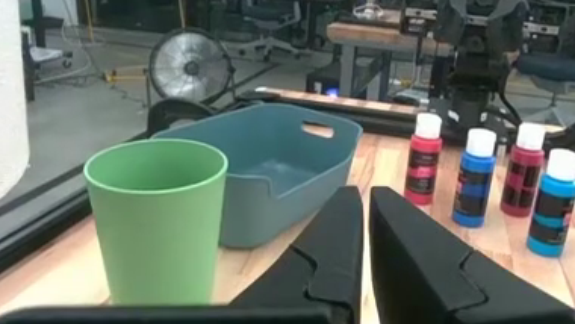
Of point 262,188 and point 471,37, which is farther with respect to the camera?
point 471,37

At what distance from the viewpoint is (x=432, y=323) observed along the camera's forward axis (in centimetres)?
6.6

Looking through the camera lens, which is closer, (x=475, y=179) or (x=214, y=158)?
(x=214, y=158)

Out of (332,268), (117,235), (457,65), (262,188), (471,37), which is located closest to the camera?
(332,268)

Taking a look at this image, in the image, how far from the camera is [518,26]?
507mm

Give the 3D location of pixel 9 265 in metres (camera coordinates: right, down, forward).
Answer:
(-0.224, 0.083, 0.424)

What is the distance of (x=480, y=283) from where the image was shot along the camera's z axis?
2.52 inches

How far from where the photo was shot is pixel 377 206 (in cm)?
9.4

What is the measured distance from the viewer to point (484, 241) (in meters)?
0.481

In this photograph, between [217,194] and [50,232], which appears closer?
[217,194]

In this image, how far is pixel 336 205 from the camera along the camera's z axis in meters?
0.094

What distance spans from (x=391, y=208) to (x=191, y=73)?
3455mm

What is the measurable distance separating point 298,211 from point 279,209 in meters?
0.039

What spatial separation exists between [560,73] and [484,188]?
236.9cm

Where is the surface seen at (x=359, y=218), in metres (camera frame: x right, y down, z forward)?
(0.013, 0.010, 0.087)

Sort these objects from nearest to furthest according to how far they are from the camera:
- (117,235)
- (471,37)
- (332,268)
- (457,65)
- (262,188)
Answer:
(332,268), (117,235), (262,188), (471,37), (457,65)

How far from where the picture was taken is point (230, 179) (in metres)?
0.416

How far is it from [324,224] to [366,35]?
6.470 ft

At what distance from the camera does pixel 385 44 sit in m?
1.920

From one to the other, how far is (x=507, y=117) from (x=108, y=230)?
612mm

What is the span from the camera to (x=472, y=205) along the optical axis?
0.501m

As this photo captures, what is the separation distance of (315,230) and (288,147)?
54.6 centimetres

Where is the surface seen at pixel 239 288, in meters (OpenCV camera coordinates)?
(-0.036, 0.099, 0.400)
